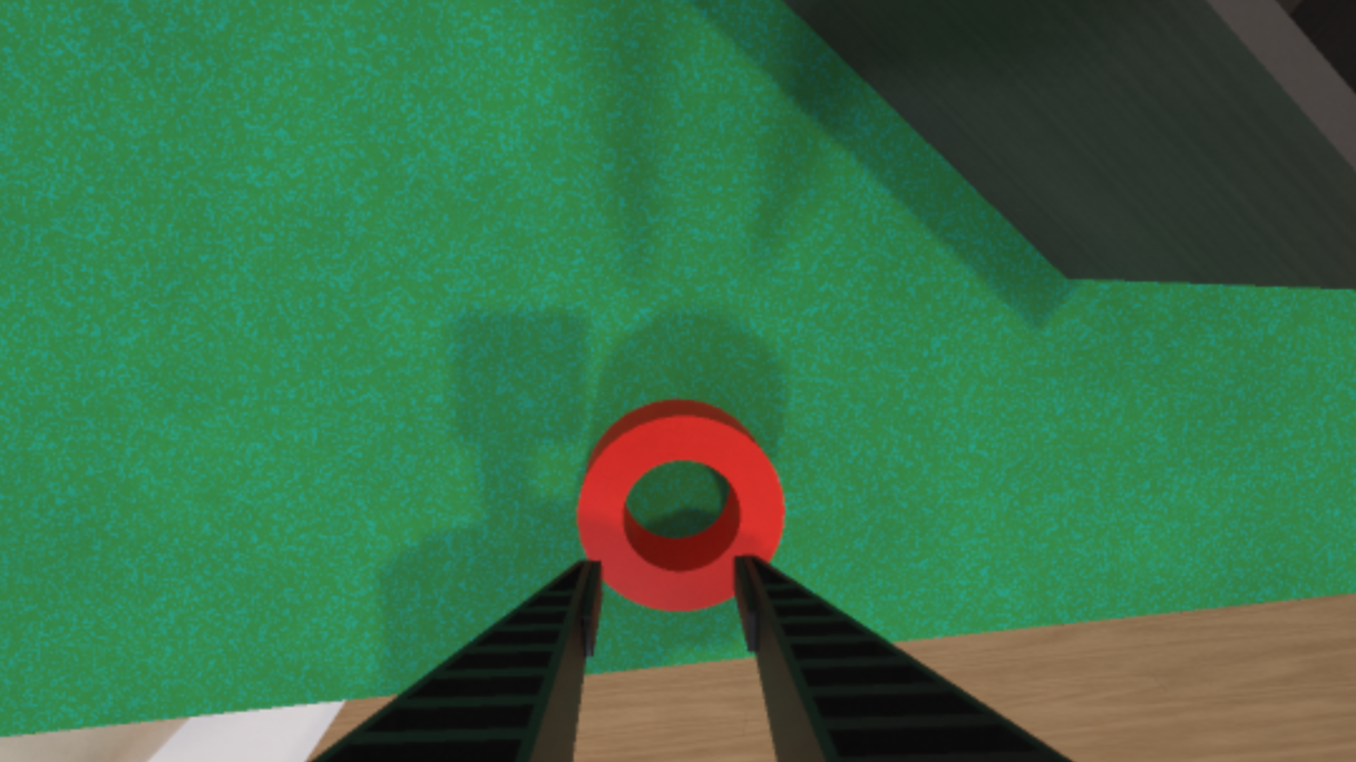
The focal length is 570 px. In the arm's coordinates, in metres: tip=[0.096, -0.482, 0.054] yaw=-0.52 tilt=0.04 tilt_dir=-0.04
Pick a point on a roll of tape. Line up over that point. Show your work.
Roll of tape: at (693, 557)
Where the gripper would land: (659, 487)
Offset right in the picture ≈ 0.008 m
Offset up in the picture ≈ -0.016 m
Picture right, in the arm's axes = (cos(yaw), sin(yaw)) = (cos(-0.52), sin(-0.52)) = (0.868, -0.497)
Picture up, in the arm's axes = (-sin(yaw), cos(yaw)) = (0.497, 0.868)
Move = offset right × picture right + offset up × picture up = 0.008 × (0.868, -0.497) + (-0.016) × (0.497, 0.868) = (-0.001, -0.018) m
Goal = tip + move = (0.096, -0.482) + (-0.001, -0.018) = (0.095, -0.500) m
Length of the move = √((-0.001)² + (-0.018)²) = 0.018 m
Lined up already (within 0.02 m)? 0.018 < 0.02, so yes
